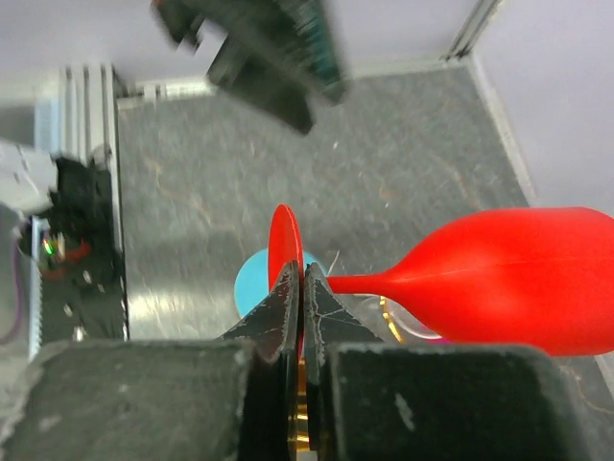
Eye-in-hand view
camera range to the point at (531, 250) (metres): 0.17
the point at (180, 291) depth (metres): 0.56
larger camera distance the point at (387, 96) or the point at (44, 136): point at (387, 96)
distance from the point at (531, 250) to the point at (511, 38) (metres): 0.70
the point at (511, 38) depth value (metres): 0.69
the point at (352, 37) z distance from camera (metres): 0.75
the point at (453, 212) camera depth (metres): 0.66
